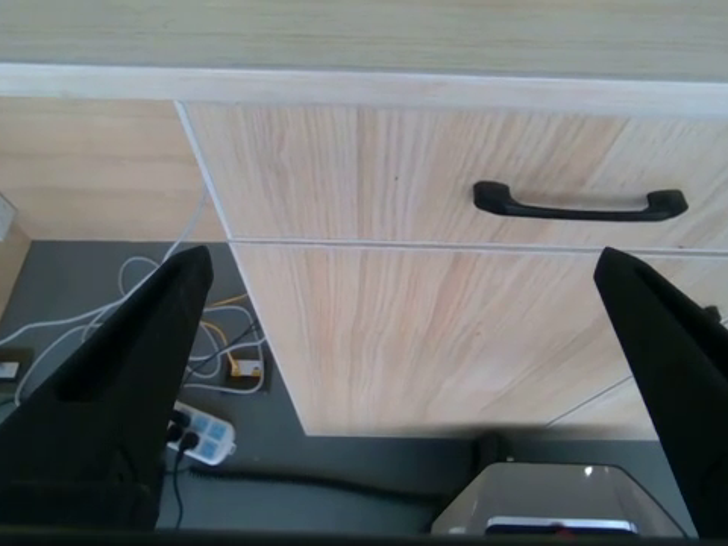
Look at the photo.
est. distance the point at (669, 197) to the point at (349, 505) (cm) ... 79.2
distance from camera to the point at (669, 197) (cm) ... 29.4
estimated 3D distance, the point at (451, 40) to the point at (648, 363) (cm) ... 18.0
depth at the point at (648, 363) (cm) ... 10.5
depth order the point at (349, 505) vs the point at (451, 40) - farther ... point at (349, 505)
